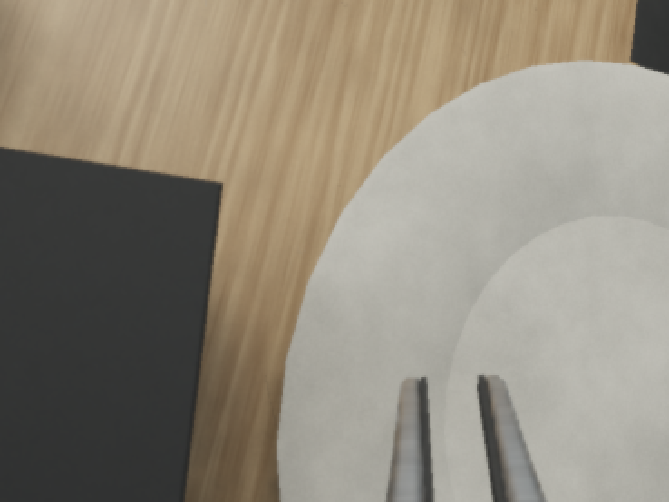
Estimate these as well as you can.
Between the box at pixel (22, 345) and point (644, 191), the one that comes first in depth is the box at pixel (22, 345).
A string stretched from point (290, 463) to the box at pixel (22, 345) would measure 87 mm.
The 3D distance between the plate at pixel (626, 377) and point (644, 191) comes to 72 mm.
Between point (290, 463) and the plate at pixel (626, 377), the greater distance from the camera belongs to the plate at pixel (626, 377).
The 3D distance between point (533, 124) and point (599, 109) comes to 30 mm.
